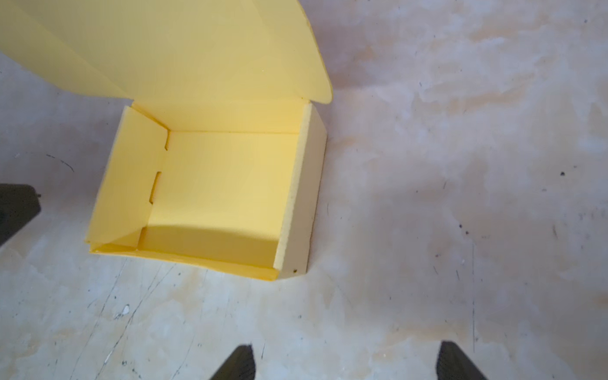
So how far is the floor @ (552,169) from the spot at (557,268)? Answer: 5.7 centimetres
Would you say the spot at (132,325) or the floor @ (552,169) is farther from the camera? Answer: the spot at (132,325)
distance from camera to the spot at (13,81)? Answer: 39.0 centimetres
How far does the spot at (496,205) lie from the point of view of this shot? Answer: 16.9 centimetres
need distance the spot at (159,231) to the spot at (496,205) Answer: 25.1 centimetres
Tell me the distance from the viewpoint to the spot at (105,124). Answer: 31.5 centimetres
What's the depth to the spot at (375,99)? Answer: 21.8 centimetres
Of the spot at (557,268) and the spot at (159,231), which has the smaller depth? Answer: the spot at (557,268)
